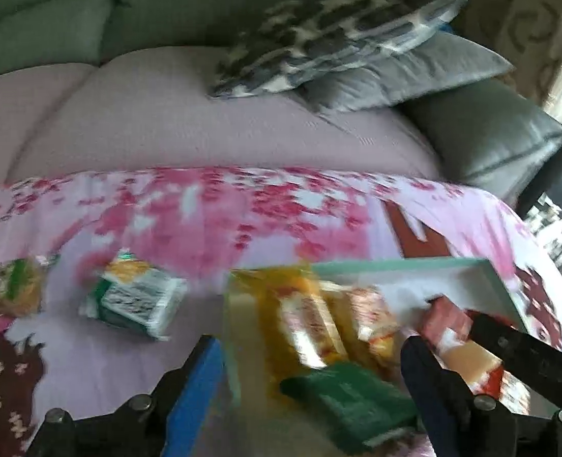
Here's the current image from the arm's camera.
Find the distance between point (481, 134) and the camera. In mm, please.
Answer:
461 millimeters
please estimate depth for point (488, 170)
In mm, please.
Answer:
467 millimeters
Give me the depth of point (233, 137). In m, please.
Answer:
0.411 meters
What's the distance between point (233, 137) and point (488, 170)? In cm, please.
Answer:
43.8 centimeters
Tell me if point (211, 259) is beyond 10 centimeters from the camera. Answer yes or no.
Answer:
yes
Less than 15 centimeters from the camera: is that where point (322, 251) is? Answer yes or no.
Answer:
no
